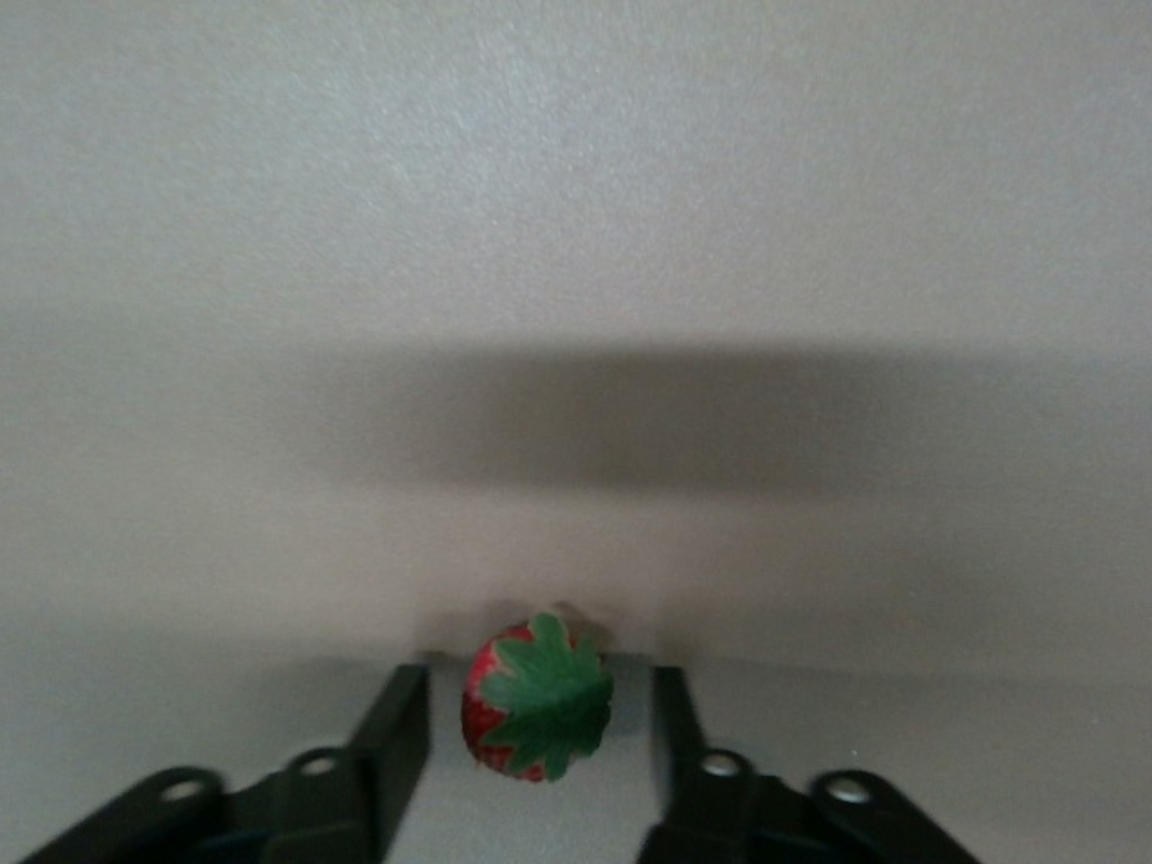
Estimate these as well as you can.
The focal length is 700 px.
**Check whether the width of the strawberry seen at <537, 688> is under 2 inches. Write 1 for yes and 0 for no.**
1

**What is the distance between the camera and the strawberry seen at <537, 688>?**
13.7 centimetres

